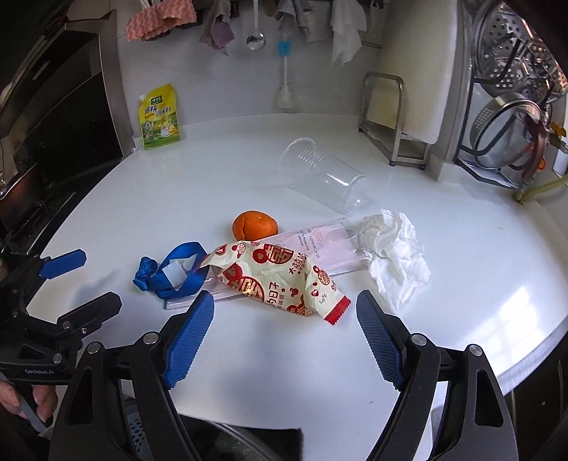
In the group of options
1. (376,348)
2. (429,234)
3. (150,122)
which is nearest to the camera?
(376,348)

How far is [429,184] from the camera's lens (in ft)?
1.024

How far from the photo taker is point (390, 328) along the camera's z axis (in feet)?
0.261

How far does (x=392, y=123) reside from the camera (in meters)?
0.329

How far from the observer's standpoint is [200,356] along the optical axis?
13.9 cm

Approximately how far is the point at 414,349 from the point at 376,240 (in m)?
0.134

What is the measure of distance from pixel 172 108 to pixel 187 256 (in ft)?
1.673

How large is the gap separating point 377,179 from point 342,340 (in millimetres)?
260

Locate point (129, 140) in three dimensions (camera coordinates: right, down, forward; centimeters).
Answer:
(-47.5, -30.9, 48.8)

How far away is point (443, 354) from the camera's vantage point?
64 millimetres

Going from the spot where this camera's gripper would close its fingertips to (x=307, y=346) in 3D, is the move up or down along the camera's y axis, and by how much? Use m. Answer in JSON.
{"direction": "down", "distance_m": 0.040}

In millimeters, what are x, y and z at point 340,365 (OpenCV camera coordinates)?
(39, 87, 134)

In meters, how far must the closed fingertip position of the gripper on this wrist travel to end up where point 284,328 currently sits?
0.040

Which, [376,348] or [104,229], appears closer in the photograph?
[376,348]

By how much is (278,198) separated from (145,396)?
0.259 meters

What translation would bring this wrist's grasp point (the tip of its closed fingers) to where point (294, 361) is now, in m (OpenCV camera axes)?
(0.006, 0.048, 0.009)

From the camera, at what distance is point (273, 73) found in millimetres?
417

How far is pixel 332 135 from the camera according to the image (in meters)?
0.468

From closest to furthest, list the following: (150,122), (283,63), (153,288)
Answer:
(153,288) → (283,63) → (150,122)

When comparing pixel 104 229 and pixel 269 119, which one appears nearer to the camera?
pixel 104 229

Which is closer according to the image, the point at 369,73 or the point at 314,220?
the point at 314,220

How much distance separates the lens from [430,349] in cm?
6.3

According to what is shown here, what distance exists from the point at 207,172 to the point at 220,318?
0.270m

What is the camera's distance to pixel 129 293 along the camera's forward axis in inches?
6.95

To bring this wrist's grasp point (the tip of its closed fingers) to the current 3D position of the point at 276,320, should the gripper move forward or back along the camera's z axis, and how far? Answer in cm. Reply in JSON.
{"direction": "forward", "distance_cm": 3.2}

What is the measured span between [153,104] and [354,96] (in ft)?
1.789

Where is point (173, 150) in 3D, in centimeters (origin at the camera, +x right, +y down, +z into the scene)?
(-27.8, -22.8, 45.8)
